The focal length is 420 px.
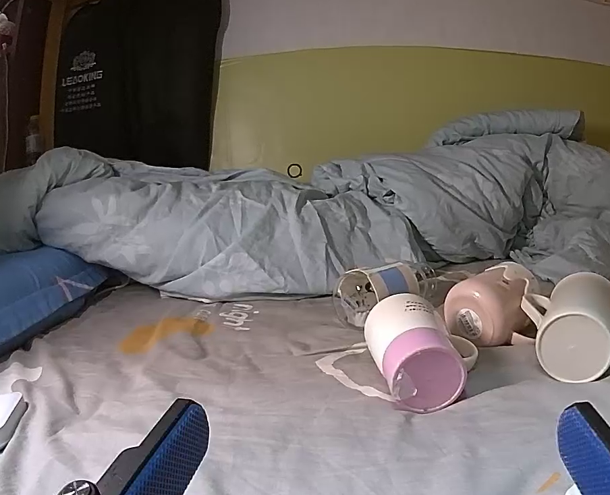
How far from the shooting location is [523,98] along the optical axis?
1019 mm

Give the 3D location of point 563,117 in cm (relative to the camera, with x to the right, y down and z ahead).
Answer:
(60.6, -33.4, 82.7)

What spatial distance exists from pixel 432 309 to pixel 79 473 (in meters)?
0.327

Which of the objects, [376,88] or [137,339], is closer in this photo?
[137,339]

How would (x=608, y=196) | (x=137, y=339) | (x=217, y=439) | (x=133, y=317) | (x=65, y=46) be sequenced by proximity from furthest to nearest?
1. (x=65, y=46)
2. (x=608, y=196)
3. (x=133, y=317)
4. (x=137, y=339)
5. (x=217, y=439)

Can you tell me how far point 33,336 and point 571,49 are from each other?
1.482 m

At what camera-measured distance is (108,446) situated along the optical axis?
0.253 m

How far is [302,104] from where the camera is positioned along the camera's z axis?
106.8cm

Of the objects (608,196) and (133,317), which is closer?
(133,317)

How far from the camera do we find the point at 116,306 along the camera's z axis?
653 mm

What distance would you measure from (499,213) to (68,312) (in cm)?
80.7

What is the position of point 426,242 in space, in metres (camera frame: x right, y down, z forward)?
(0.216, -0.010, 0.724)

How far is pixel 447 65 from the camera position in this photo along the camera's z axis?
1.026 m

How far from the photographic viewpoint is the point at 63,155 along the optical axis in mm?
673

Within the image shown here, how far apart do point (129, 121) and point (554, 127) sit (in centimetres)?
109.7

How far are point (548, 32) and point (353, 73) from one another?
24.52 inches

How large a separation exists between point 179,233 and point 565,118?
2.902 feet

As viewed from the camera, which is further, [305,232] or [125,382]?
[305,232]

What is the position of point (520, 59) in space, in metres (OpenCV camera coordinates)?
(0.596, -0.567, 1.003)

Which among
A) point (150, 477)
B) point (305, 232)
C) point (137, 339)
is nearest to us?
point (150, 477)

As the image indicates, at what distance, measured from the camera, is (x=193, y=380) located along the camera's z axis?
369 mm

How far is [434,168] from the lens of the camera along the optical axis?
765 mm

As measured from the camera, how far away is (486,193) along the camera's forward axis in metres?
0.747
